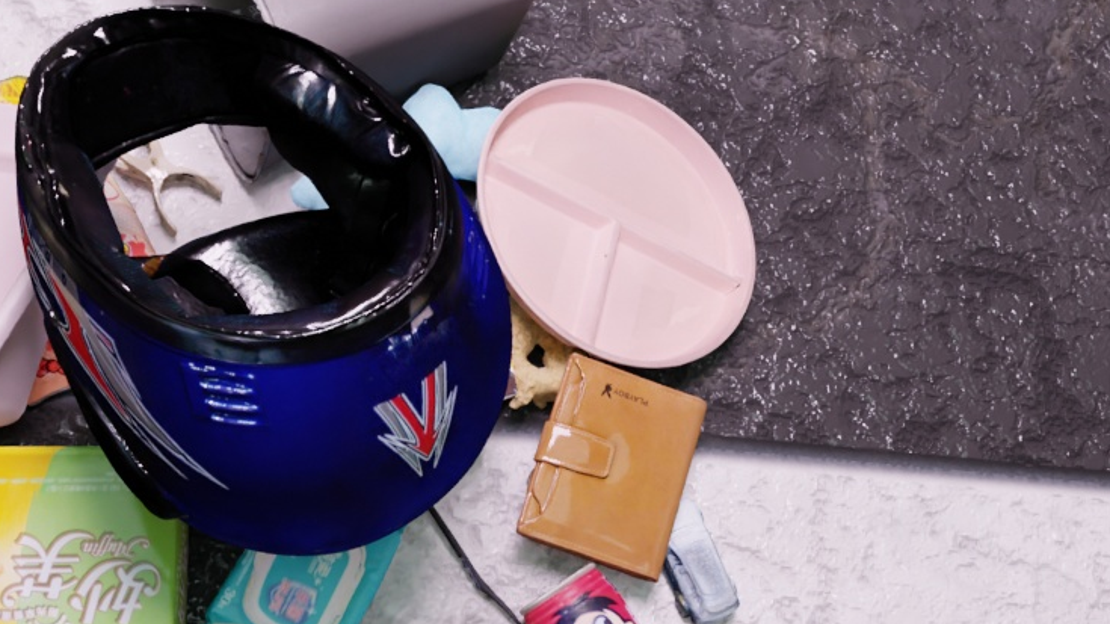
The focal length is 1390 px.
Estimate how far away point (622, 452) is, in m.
0.927
